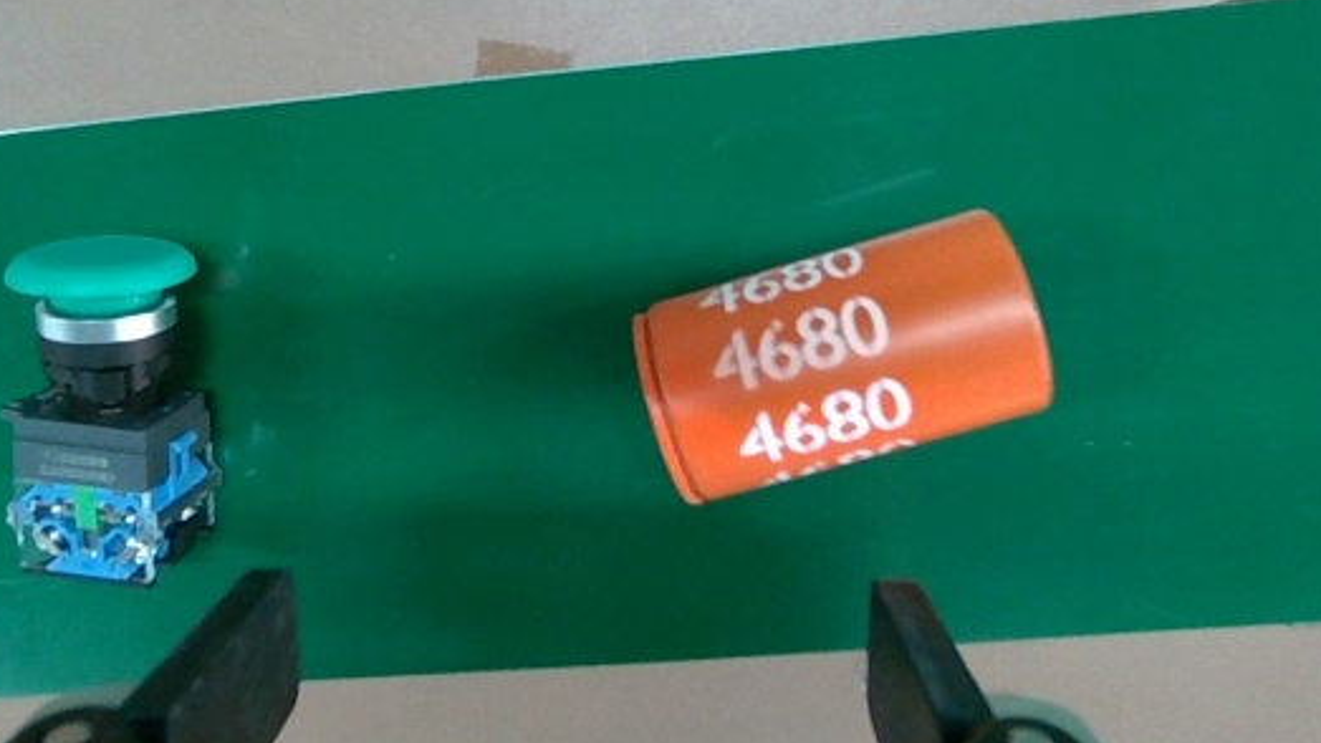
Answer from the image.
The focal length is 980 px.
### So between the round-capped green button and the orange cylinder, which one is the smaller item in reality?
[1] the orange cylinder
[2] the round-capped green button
[2]

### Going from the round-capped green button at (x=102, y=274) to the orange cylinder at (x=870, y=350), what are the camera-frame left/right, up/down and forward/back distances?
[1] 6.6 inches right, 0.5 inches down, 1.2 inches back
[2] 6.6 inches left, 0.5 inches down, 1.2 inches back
[1]

